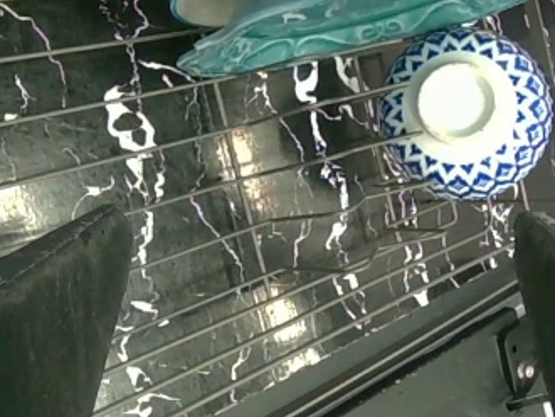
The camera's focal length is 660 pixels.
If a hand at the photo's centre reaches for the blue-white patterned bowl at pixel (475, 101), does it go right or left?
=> right
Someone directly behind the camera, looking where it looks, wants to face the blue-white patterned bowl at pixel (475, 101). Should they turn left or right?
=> right
